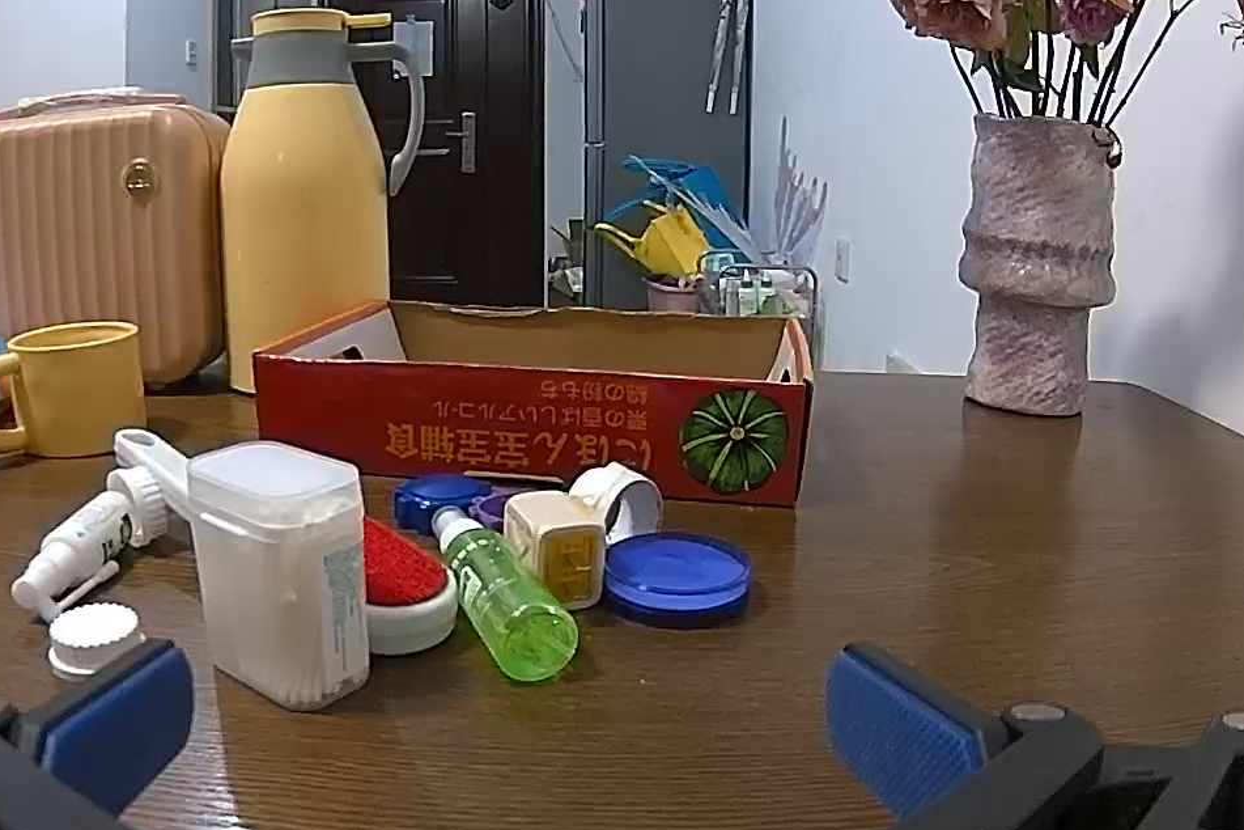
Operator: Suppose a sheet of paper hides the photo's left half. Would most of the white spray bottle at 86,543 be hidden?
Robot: Yes
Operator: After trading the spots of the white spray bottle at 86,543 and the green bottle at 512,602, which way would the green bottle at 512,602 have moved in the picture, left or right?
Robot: Left
